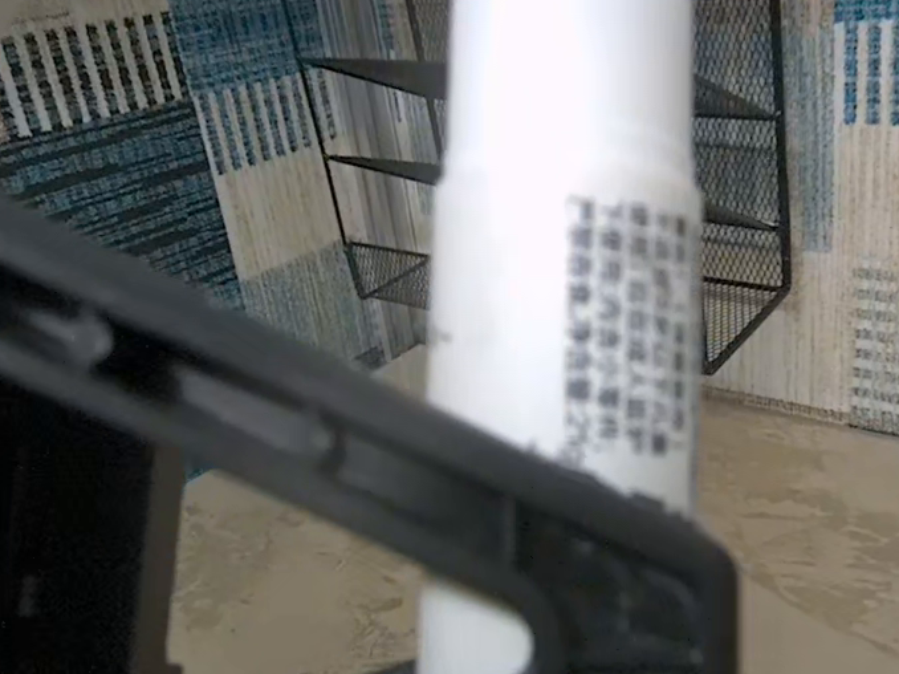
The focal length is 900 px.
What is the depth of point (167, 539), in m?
0.101
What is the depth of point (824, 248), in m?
0.624
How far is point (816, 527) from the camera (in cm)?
52.3
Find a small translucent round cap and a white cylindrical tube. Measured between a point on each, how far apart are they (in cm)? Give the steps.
Small translucent round cap: at (568, 16), depth ≈ 7.4 cm
White cylindrical tube: at (568, 215), depth ≈ 7.1 cm
Offset across the image ≈ 1.6 cm
Depth offset = 7.4 - 7.1 = 0.3 cm
Total distance = sqrt(offset across the image^2 + depth offset^2) = sqrt(1.6^2 + 0.3^2) = 1.6 cm
